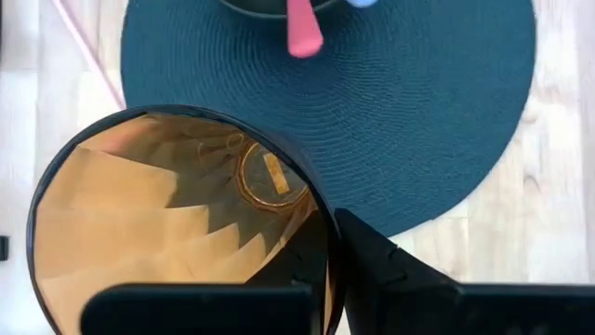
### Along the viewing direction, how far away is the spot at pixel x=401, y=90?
The camera is 26.7 centimeters from the spot at pixel x=401, y=90.

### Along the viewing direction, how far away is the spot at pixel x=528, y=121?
The camera is 25.7 centimeters from the spot at pixel x=528, y=121.

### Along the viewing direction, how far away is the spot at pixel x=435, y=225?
The camera is 26.0 centimeters from the spot at pixel x=435, y=225.

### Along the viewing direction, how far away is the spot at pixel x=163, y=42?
The camera is 29.7 centimeters from the spot at pixel x=163, y=42.

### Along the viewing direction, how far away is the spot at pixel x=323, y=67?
The camera is 27.6 centimeters from the spot at pixel x=323, y=67.

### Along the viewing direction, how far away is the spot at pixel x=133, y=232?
The camera is 12.4 centimeters from the spot at pixel x=133, y=232.

